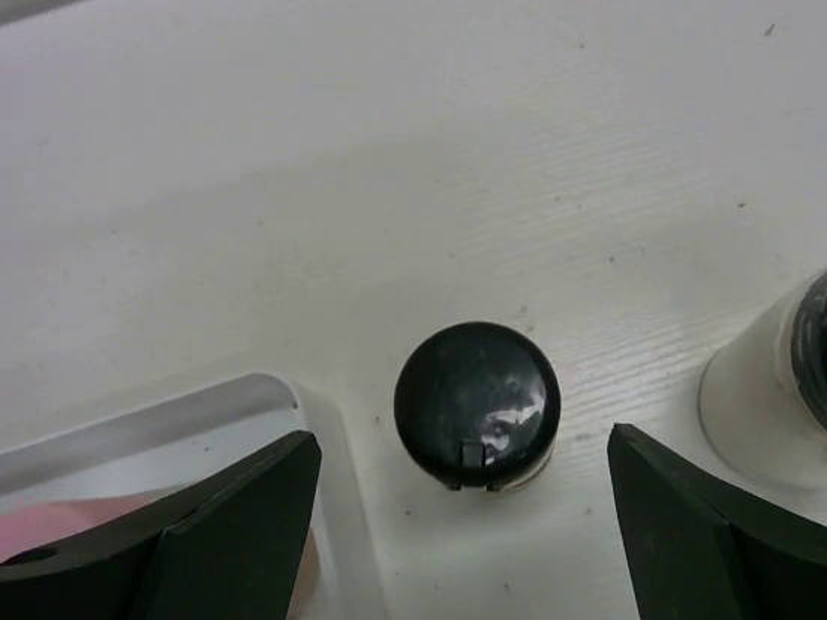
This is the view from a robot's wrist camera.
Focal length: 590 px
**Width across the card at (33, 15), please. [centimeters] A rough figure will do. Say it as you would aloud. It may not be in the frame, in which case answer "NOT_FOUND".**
NOT_FOUND

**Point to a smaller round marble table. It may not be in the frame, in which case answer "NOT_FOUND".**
NOT_FOUND

